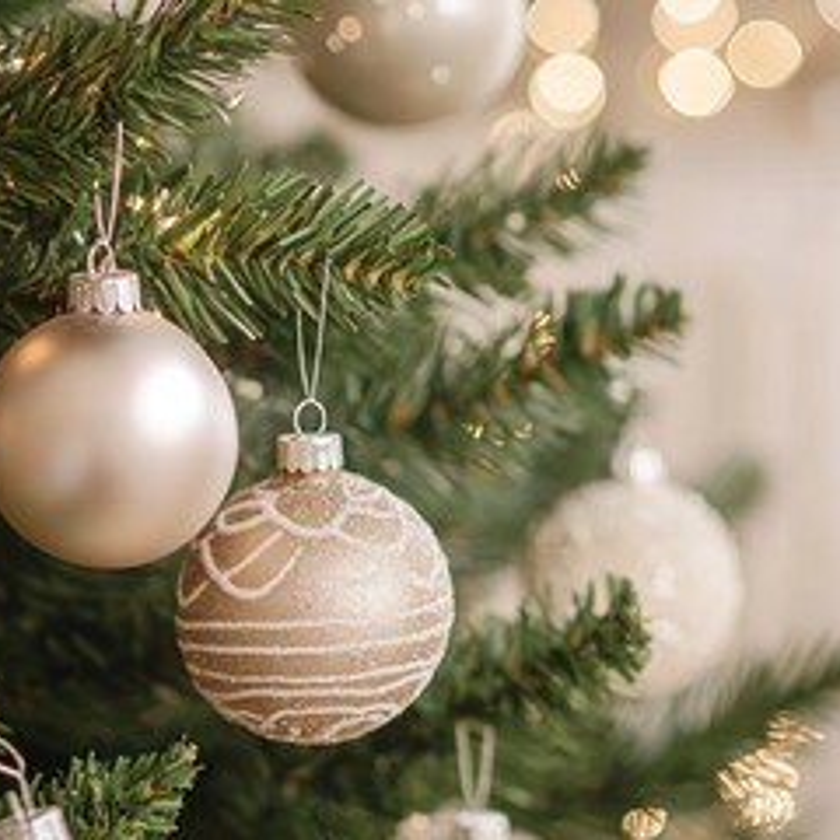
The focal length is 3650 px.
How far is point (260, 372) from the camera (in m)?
0.951
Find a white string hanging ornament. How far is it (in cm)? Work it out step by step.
Position in the image: (313, 589)
Opposite edges: (309, 743), (327, 274)
Apparent size = √((327 − 309)² + (743 − 274)²) = 469 px
True size ≈ 10.4 cm
Depth = focal length × true size / apparent size = 3650 × 10.4 / 469 = 80.9 cm
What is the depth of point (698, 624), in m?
1.066
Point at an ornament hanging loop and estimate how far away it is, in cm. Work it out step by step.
Position in the image: (313, 358)
Opposite edges: (306, 432), (320, 278)
Apparent size = √((320 − 306)² + (432 − 278)²) = 155 px
True size ≈ 4.0 cm
Depth = focal length × true size / apparent size = 3650 × 4.0 / 155 = 94.2 cm
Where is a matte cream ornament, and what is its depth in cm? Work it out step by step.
Position in the image: (106, 425)
Opposite edges: (110, 568), (120, 131)
Apparent size = √((120 − 110)² + (568 − 131)²) = 437 px
True size ≈ 9.3 cm
Depth = focal length × true size / apparent size = 3650 × 9.3 / 437 = 77.7 cm
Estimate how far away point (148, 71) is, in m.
0.770
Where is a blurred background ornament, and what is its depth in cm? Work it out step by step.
Position in the image: (649, 561)
Opposite edges: (572, 495), (726, 642)
Apparent size = √((726 − 572)² + (642 − 495)²) = 213 px
True size ≈ 6.2 cm
Depth = focal length × true size / apparent size = 3650 × 6.2 / 213 = 106.2 cm
